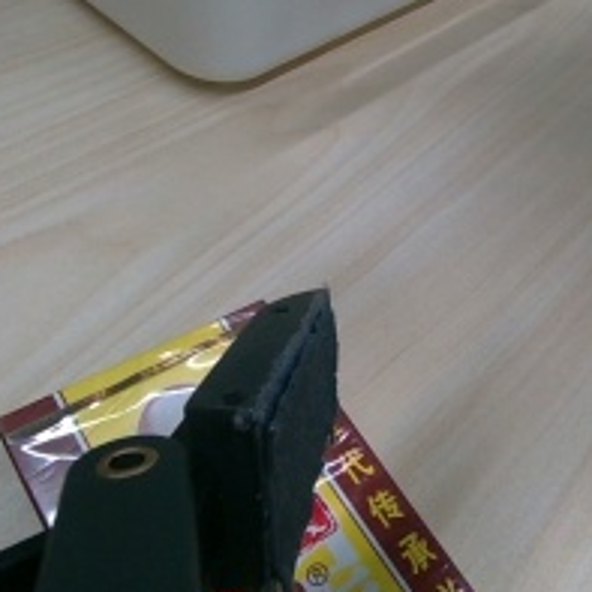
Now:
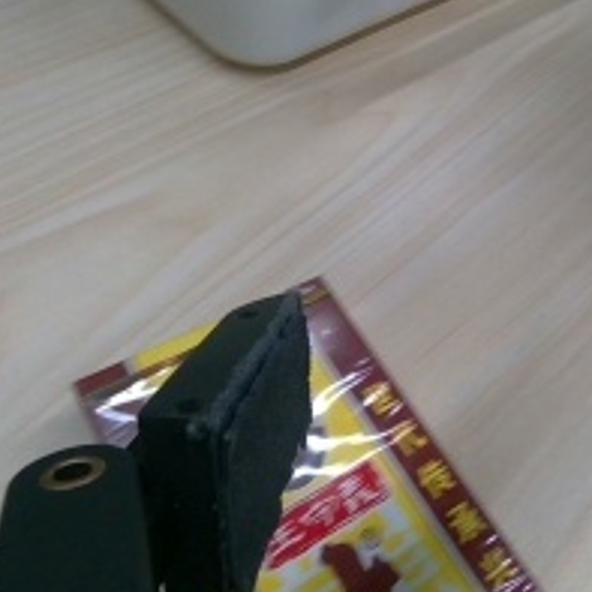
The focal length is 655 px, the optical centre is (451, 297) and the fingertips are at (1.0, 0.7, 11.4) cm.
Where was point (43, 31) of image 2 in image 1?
out of view
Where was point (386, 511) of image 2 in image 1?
[333, 545]
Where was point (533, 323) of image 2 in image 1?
[484, 341]
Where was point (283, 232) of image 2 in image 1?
[226, 253]
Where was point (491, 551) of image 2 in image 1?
[444, 581]
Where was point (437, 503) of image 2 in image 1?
[387, 533]
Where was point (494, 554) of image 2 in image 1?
[447, 584]
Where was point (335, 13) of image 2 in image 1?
[295, 28]
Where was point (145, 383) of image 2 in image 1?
[76, 417]
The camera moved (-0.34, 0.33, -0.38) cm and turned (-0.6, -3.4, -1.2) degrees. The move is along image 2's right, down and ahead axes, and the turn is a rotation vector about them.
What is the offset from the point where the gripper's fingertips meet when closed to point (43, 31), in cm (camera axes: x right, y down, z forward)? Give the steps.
In image 1: out of view, so can't triangulate
Estimated depth ≈ 22.0 cm
Right of the camera ≈ -13.9 cm
Down from the camera ≈ -9.1 cm
Offset = (right, down, depth) - fingertips = (-13.9, -9.1, 22.0) - (1.0, 0.7, 11.4) = (-14.9, -9.8, 10.6) cm
Between the fingers? no
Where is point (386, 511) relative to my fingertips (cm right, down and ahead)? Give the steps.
In image 1: (333, 545)
Lens distortion: small
With the camera's turn undone = (333, 545) rotated by (0.6, 3.4, 1.2) degrees = (368, 533)
Disparity in y = 533 - 511 = 22 px
Pixels from centre = 533 - 297 = 236 px
Depth = (focal length · move down - pixels from centre · move ahead) / disparity = (655 · 0.33 - 236 · (-0.38)) / 22 = (216.15 - (-89.68)) / 22 = 305.83 / 22 = 13.9 cm
Right of the camera = (x - centre x) · depth / focal length = (386 - 451) · 13.9 / 655 = -1.4 cm
Down from the camera = (y - centre y) · depth / focal length = (511 - 297) · 13.9 / 655 = 4.5 cm
Offset = (right, down, depth) - fingertips = (-1.4, 4.5, 13.9) - (1.0, 0.7, 11.4) = (-2.4, 3.8, 2.5) cm
Between the fingers? no
